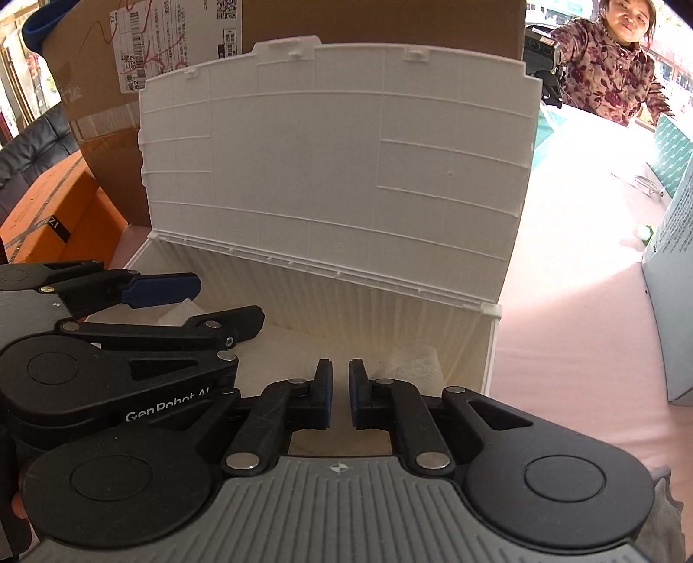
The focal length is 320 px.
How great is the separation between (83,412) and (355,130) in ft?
0.446

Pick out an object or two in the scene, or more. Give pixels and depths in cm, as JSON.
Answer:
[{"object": "pink table", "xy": [576, 329], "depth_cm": 21.9}]

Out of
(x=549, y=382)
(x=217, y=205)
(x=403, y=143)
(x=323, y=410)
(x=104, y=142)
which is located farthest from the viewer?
(x=104, y=142)

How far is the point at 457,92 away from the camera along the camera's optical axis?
0.098m

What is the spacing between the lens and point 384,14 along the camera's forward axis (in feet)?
0.353

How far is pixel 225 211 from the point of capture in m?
0.166

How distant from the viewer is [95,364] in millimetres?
78

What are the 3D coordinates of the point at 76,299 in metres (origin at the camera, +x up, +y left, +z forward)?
(-0.005, 0.131, 0.124)

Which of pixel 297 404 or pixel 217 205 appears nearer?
pixel 297 404

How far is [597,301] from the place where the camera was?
0.232m

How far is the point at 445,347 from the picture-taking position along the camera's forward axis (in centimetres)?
16.1

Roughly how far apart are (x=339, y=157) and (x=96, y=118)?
281 millimetres

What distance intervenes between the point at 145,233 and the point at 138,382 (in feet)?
1.154

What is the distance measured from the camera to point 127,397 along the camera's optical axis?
0.238 ft

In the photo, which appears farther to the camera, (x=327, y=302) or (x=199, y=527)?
(x=327, y=302)

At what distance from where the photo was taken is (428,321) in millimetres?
154

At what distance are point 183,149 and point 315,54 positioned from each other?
0.304ft

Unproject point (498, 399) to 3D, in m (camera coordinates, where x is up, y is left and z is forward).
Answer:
(-0.077, -0.114, 0.198)
